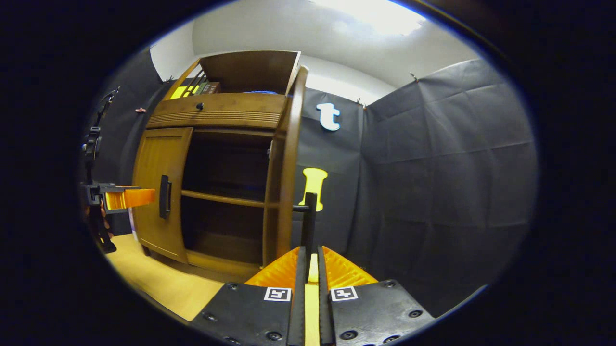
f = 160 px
- Report the depth value at pixel (327,188). In cm, please.
- 106.7cm.
- Depth reading at pixel (337,188)? In cm, please.
- Pixel (337,188) sits about 108.2cm away.
- How far from the camera would you say pixel (378,164) is? In cm, please.
- Its depth is about 95.2cm.
